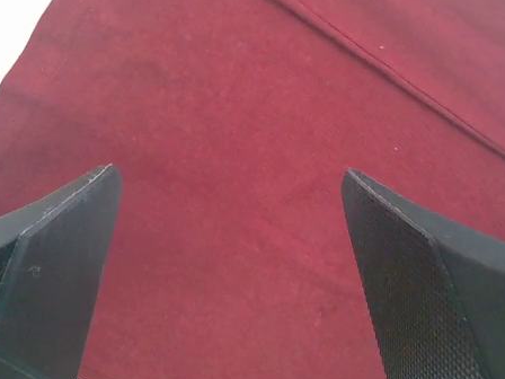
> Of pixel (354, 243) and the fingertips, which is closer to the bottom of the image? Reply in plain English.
Pixel (354, 243) is closer to the bottom edge than the fingertips.
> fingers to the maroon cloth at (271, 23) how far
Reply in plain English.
That's about 139mm.
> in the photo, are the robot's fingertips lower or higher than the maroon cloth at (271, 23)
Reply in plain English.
The robot's fingertips are lower in the photo.
